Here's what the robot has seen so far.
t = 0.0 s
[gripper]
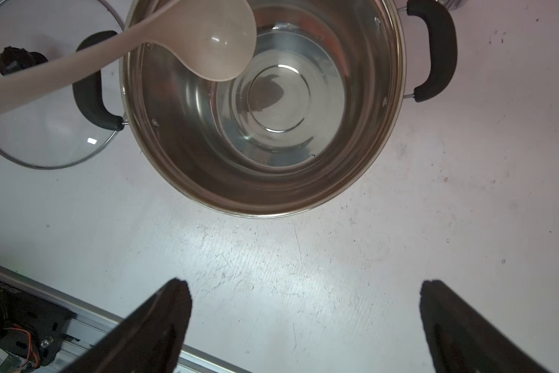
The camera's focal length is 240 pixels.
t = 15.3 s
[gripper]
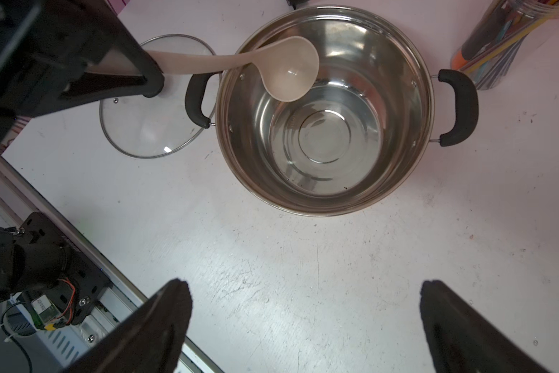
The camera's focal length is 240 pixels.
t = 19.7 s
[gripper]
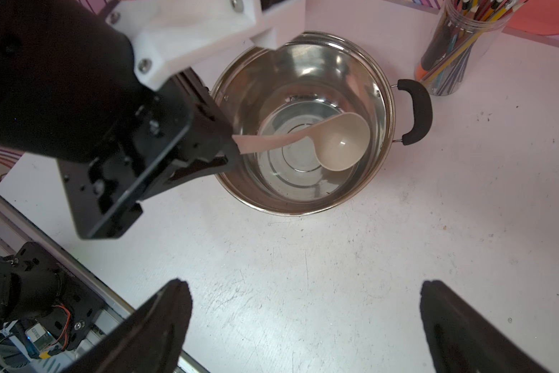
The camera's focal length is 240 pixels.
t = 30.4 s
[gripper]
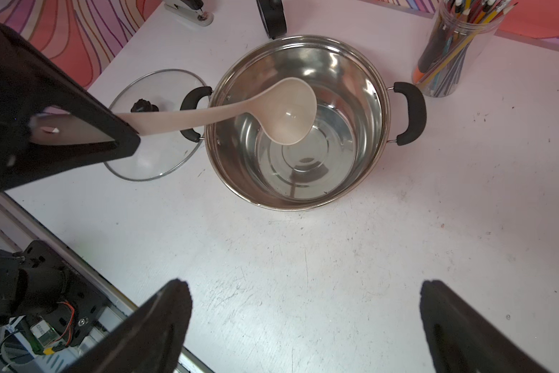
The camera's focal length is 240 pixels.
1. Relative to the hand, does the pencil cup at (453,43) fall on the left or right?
right
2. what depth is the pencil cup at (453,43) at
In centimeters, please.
35.2
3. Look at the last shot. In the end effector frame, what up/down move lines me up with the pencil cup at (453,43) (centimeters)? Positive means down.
-7.0
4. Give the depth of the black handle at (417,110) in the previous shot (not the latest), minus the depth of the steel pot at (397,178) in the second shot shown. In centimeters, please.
4.2
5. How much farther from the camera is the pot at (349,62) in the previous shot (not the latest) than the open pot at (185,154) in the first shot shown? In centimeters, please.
10.9
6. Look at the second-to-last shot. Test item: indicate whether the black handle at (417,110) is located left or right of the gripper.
right
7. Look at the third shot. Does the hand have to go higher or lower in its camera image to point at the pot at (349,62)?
up
